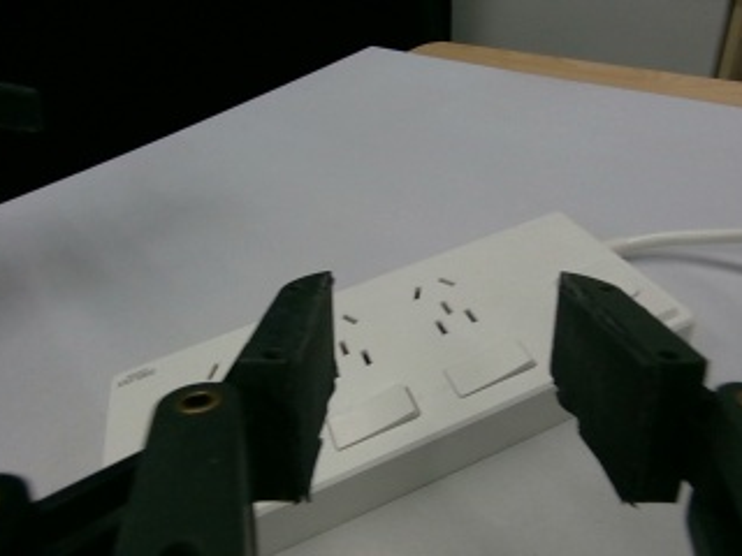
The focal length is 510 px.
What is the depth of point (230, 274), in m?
0.28
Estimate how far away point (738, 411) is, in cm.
6.4
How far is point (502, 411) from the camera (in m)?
0.16
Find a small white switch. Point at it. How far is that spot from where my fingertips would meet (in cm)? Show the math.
Where the fingertips would meet: at (440, 307), depth ~ 11.2 cm
Small white switch: at (388, 408), depth ~ 16.7 cm
Ahead = object depth - fingertip depth = 16.7 - 11.2 = 5.5 cm
Right of the fingertips ~ -1.3 cm
Down from the fingertips ~ 3.7 cm
Distance = sqrt(ahead**2 + right**2 + down**2) = sqrt(5.5**2 + (-1.3)**2 + 3.7**2) = 6.8 cm
